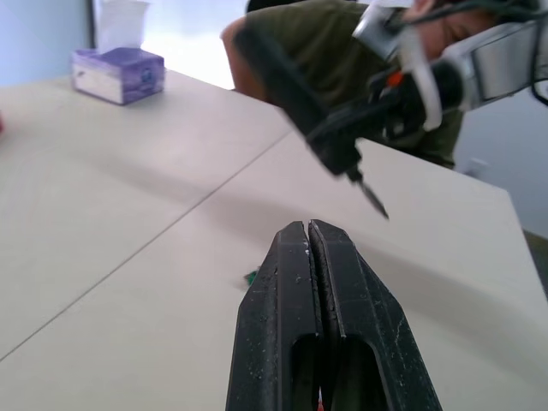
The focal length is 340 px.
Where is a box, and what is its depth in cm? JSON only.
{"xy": [122, 76], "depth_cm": 58.5}
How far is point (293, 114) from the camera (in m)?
0.279
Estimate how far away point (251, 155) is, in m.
0.556
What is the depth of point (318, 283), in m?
0.070
